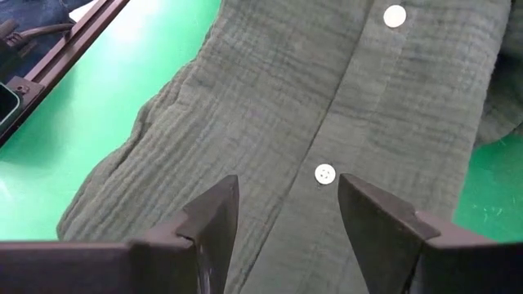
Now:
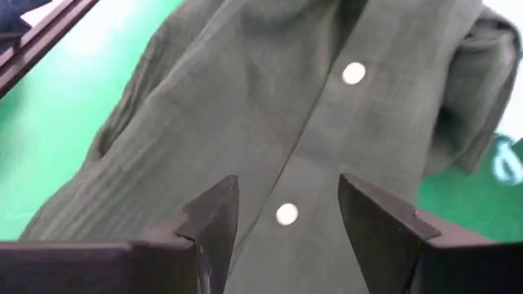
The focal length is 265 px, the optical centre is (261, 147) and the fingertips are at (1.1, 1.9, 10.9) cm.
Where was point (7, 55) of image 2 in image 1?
[60, 46]
